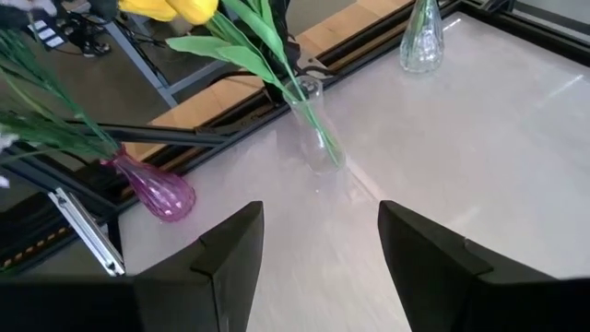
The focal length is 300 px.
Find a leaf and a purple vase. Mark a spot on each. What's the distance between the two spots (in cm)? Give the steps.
Leaf: pixel (265, 30), depth ≈ 30.2 cm
Purple vase: pixel (164, 193), depth ≈ 42.7 cm
Gap in the image plane ≈ 23.5 cm
Depth gap = 42.7 - 30.2 = 12.5 cm
Total distance = sqrt(gap in the image plane^2 + depth gap^2) = sqrt(23.5^2 + 12.5^2) = 26.6 cm
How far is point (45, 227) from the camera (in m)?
0.507
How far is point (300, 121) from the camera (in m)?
0.376
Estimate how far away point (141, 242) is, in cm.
46.5
